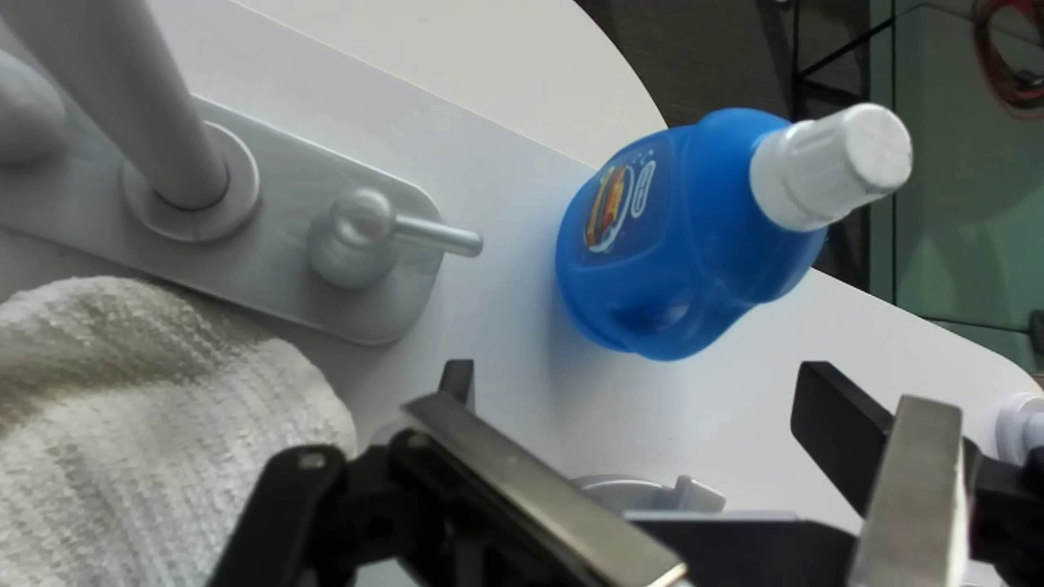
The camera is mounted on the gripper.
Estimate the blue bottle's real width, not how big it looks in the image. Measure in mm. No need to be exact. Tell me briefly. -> 57 millimetres or so.
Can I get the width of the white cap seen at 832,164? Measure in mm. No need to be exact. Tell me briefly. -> 21 millimetres
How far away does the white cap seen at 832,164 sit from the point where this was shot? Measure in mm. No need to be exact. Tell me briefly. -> Depth: 125 millimetres.
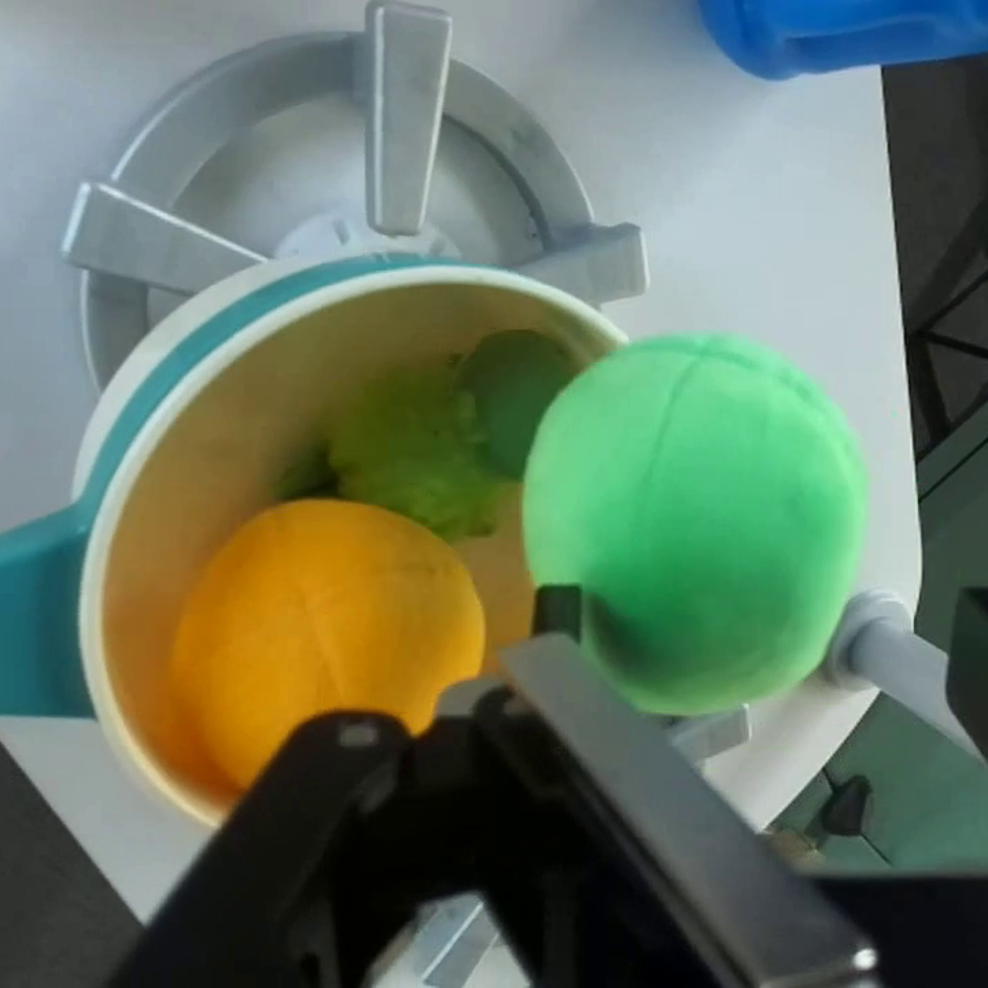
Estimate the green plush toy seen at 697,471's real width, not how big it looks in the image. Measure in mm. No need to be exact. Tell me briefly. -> 55 millimetres or so.
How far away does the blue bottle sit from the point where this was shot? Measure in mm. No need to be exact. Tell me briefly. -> Depth: 233 millimetres.
